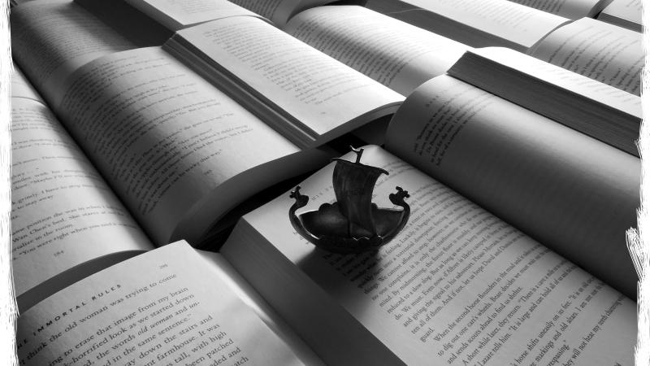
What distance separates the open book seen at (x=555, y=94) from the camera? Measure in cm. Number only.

51.2

